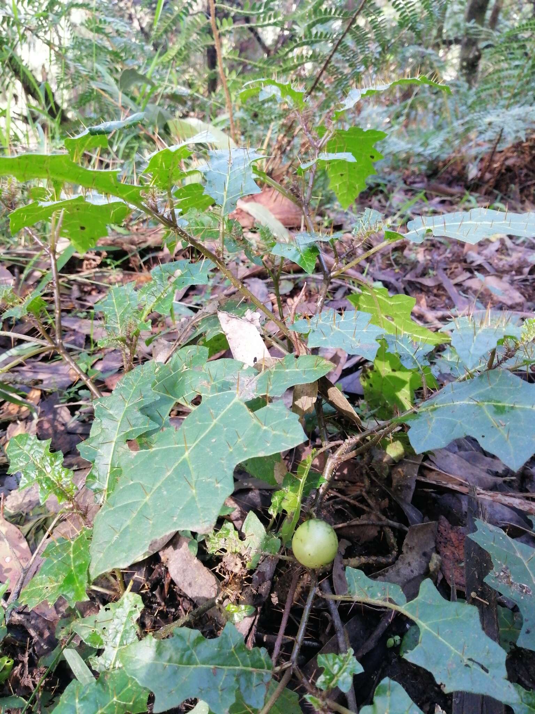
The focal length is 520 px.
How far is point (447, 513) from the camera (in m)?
0.343
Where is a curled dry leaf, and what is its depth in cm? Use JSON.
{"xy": [244, 337], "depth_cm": 32.3}
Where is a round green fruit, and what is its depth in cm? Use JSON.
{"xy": [315, 543], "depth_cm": 25.2}
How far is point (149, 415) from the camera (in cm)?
30.0
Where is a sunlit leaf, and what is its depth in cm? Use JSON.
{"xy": [185, 476], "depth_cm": 23.5}
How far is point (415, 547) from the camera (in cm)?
31.8
